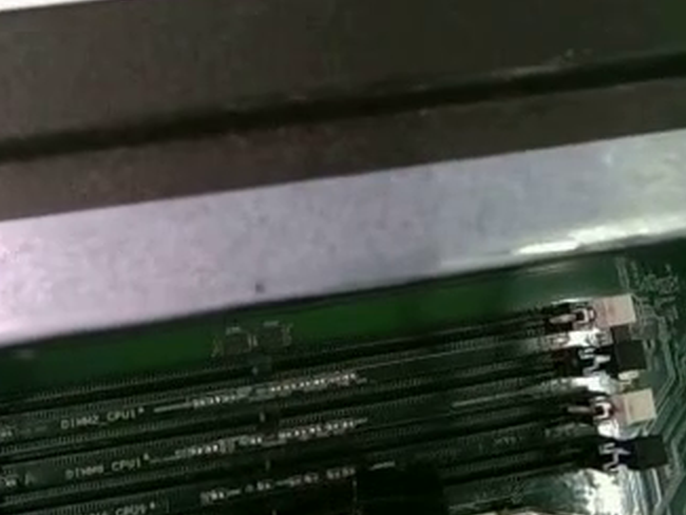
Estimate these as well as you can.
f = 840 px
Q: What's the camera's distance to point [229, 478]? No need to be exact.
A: Around 19 centimeters.
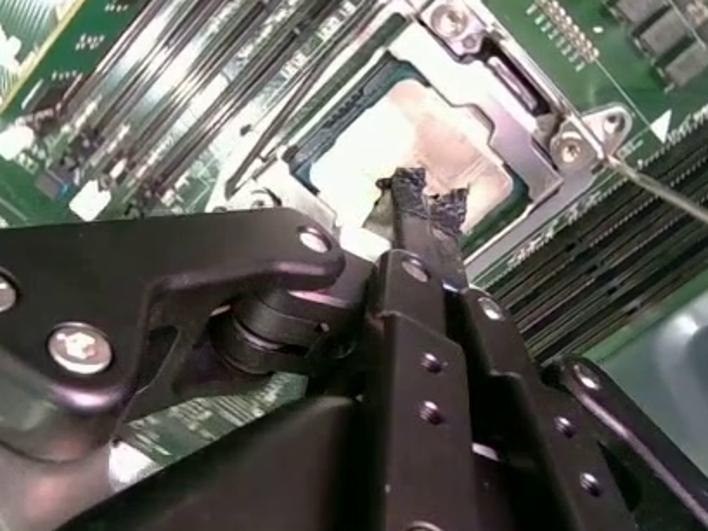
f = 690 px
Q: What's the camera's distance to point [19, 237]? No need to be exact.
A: Around 8 centimeters.
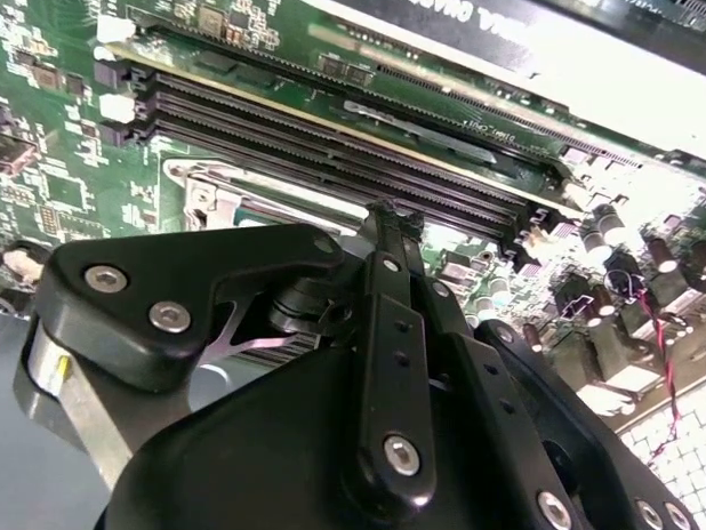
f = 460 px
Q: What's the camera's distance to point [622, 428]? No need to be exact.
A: Around 20 centimeters.
